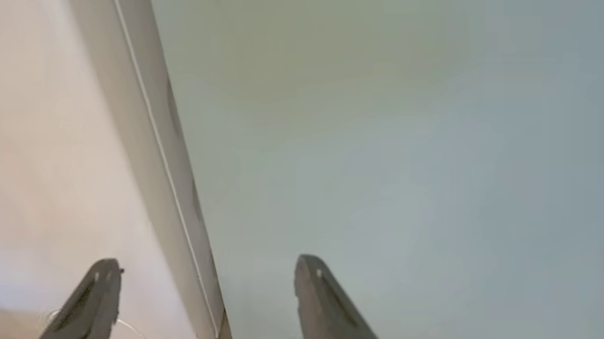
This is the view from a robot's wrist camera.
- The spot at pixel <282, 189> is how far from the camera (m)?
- 0.277 m
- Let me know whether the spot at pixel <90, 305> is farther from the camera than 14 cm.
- No
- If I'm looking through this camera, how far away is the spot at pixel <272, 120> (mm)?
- 244 mm
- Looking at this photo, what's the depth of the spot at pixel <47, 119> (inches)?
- 9.2 in
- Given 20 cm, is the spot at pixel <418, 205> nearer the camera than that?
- No
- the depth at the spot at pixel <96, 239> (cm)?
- 30.4 cm
